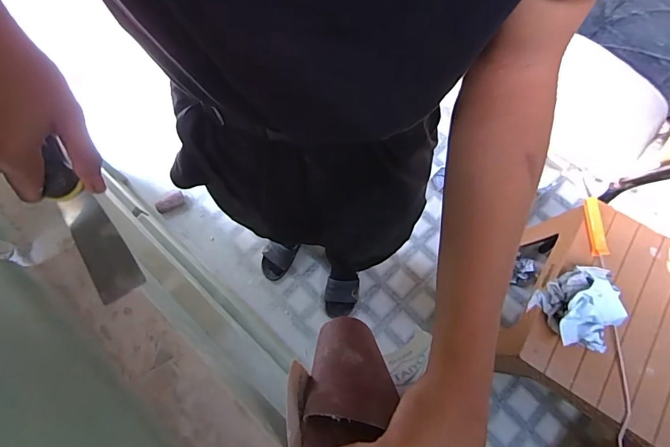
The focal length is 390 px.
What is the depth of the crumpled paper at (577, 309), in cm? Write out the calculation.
Edges: (539, 289), (603, 353)
Real size ≈ 19.5 cm
Apparent size = √((603 - 539)² + (353 - 289)²) = 91 px
Distance = focal length · real size / apparent size = 390 · 19.5 / 91 = 83.6 cm
